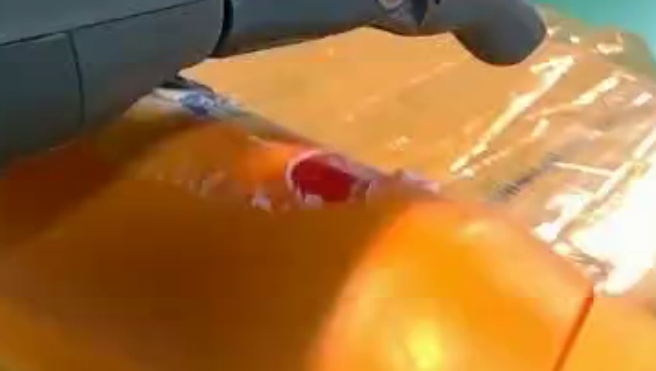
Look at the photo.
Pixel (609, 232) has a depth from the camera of 248 mm.
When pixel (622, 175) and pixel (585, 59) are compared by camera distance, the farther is pixel (585, 59).
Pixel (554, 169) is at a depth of 274 mm.
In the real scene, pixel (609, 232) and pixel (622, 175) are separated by 38 mm, point to point.
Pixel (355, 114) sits 289 mm from the camera.
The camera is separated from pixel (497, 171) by 269 mm.
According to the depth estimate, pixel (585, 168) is 278 mm from the camera.
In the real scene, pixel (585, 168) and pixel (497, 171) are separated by 34 mm, point to point.
